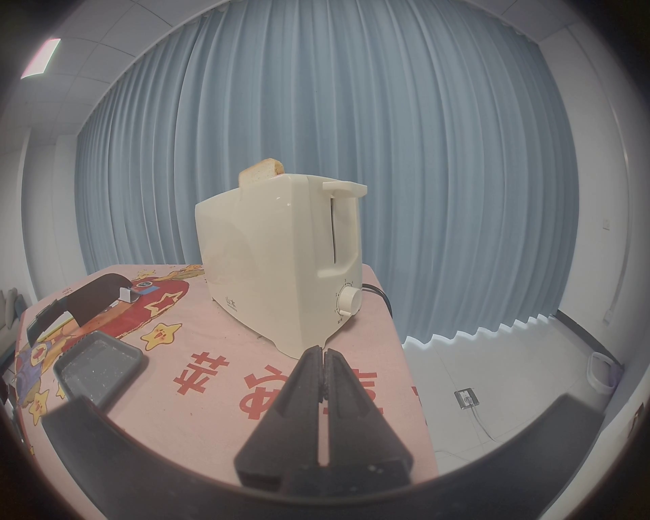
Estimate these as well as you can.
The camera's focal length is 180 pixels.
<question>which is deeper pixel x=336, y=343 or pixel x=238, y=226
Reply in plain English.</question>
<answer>Seen from the camera, of pixel x=336, y=343 and pixel x=238, y=226 the further one is pixel x=336, y=343.</answer>
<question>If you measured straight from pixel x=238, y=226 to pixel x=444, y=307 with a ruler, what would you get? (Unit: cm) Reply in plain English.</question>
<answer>From pixel x=238, y=226 to pixel x=444, y=307 it is 124.7 cm.</answer>
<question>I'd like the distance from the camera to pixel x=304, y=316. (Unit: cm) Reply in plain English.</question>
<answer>The estimated depth of pixel x=304, y=316 from the camera is 13.9 cm.</answer>
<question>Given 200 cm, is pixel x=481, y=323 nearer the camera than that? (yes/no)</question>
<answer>Yes.</answer>
